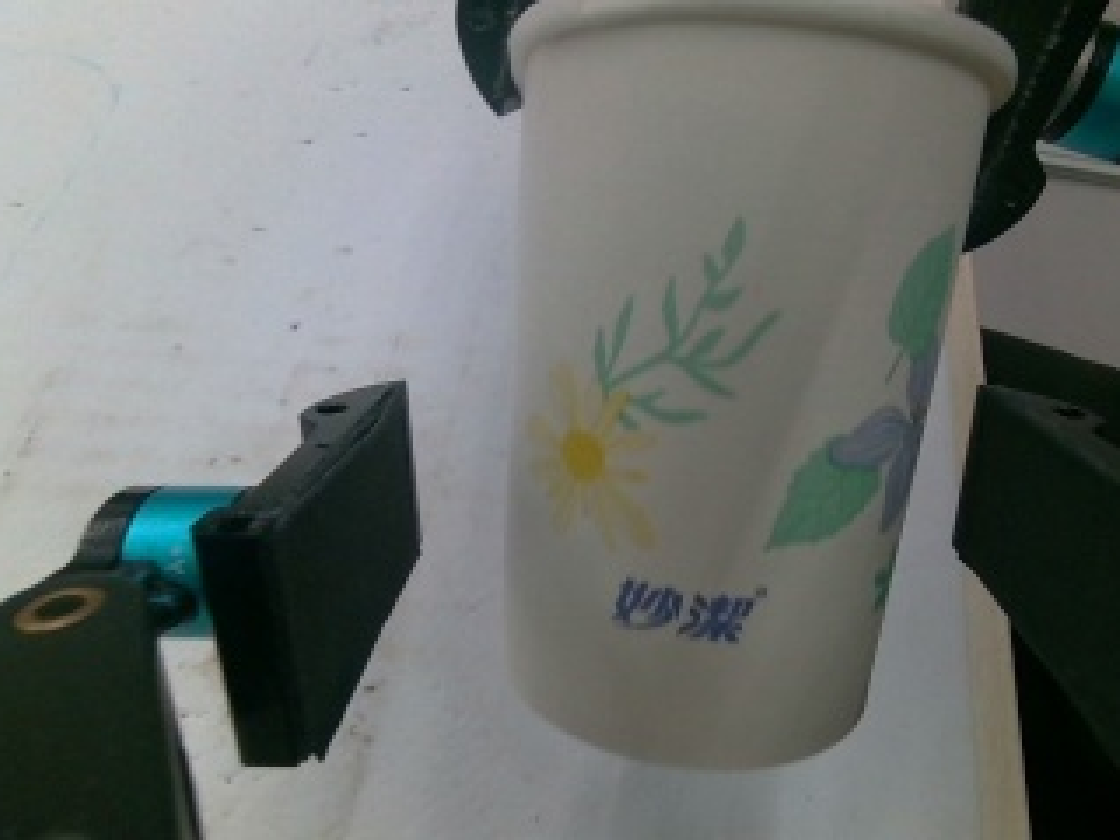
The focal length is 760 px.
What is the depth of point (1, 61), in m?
0.297
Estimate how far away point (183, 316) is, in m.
0.237
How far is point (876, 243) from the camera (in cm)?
7.7
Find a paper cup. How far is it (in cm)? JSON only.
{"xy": [750, 131], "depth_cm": 7.3}
